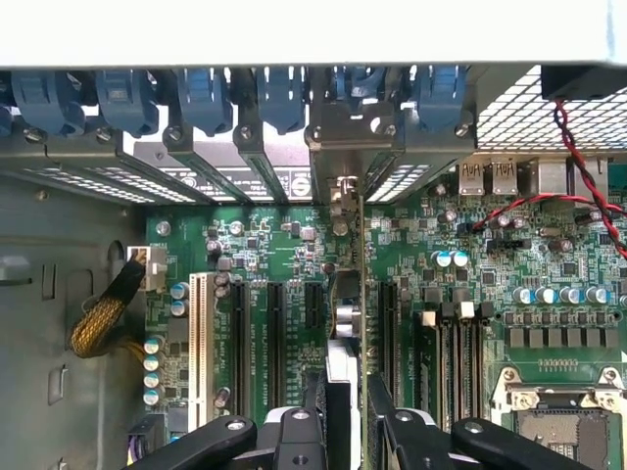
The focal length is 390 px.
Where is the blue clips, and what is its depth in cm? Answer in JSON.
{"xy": [282, 99], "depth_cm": 9.7}
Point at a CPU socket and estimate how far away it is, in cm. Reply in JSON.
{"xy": [564, 426], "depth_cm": 21.0}
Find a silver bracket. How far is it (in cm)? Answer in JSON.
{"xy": [338, 148], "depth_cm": 11.0}
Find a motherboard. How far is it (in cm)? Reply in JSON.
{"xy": [264, 246], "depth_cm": 21.8}
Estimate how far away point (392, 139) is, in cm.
10.9
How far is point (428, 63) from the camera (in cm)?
6.9
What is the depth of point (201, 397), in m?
0.20
